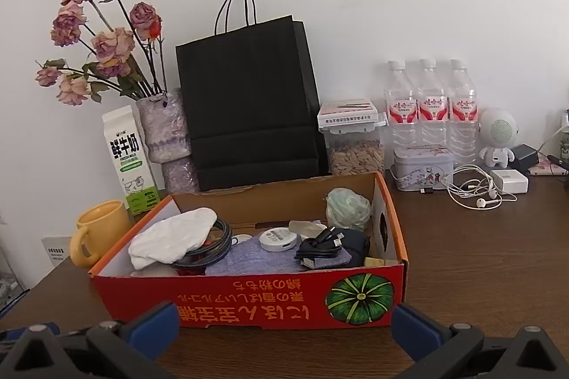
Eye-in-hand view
Is the red cardboard box at pixel (241, 306) on the right-hand or left-hand side of the floral tin at pixel (422, 170) in this picture?
left
camera frame: the location of the floral tin at pixel (422, 170) relative to the green pumpkin emblem at pixel (359, 299), as left/right, up/down, forward/back distances? No need to be exact.
right by 0.17 meters / up by 0.16 meters / forward by 0.25 meters
With respect to the red cardboard box at pixel (241, 306), where is the floral tin at pixel (422, 170) in depth from the camera: farther or closer?
farther
To bring the floral tin at pixel (422, 170) over to the red cardboard box at pixel (241, 306), does the robot need to move it down or up in the image?
down
Is the width of the green pumpkin emblem under 0.1 meters? Return a boolean.
true
